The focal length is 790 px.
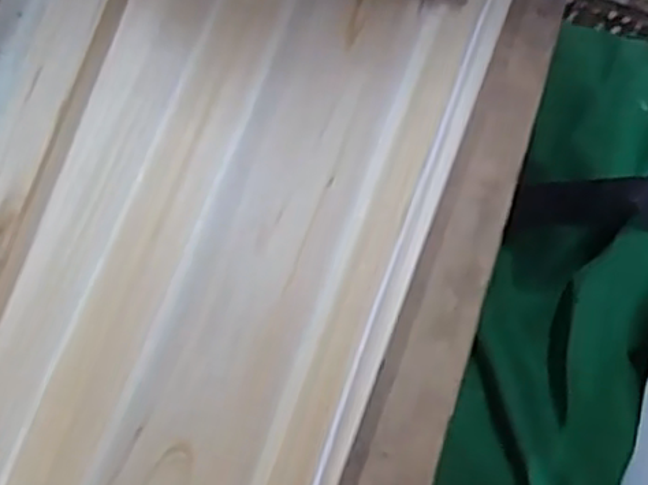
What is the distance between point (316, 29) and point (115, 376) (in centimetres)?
20.8

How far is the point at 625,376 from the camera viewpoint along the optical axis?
0.427 meters

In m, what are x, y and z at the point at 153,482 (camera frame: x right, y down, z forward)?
(-0.078, 0.107, 0.376)

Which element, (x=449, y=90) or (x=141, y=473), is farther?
(x=449, y=90)

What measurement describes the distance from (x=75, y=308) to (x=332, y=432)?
5.33 inches

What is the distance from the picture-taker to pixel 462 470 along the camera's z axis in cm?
47.0

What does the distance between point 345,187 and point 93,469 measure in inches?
7.13

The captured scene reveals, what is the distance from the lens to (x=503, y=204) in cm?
41.8

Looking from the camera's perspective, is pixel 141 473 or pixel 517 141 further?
pixel 517 141

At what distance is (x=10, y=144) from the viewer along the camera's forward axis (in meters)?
0.388

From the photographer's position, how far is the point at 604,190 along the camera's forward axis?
0.484m

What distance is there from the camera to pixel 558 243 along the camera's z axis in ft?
1.649

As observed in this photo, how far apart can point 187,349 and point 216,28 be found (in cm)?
17.0

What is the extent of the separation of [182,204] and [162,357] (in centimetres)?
7.5

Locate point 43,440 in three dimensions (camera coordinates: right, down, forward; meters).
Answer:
(-0.129, 0.088, 0.372)

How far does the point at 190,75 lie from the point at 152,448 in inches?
7.33

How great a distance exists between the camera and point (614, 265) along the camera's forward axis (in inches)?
17.64

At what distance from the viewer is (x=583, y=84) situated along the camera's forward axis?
1.612ft

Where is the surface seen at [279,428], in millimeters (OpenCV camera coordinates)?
(-22, 84, 388)

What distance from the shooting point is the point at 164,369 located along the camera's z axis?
38.7 cm
